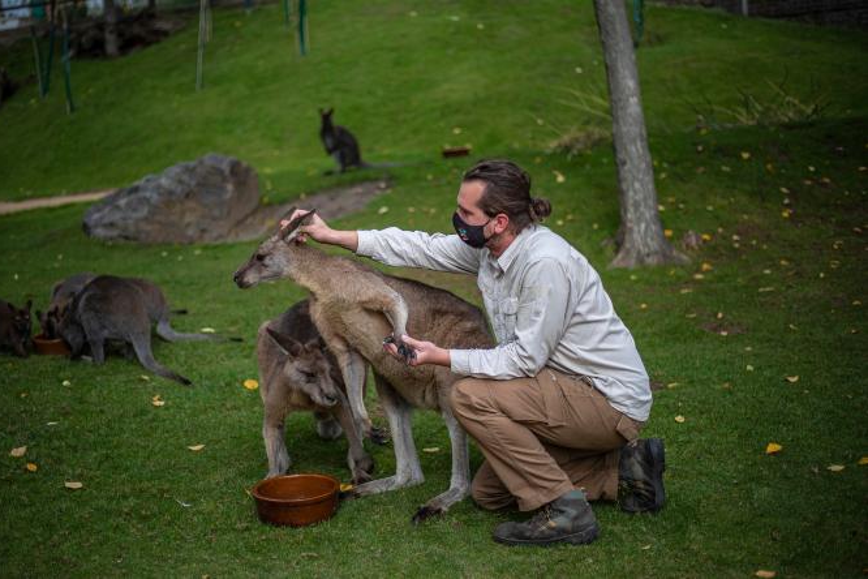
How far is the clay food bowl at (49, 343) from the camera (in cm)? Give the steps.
Opposite edges: (32, 345), (68, 347)
True size ≈ 32.5 cm
Size in pixels = sqrt((68 - 32)^2 + (347 - 345)^2) = 36 px
Focal length ≈ 890 px
Distance = focal length * true size / size in pixels = 890 * 32.5 / 36 = 803.5 cm
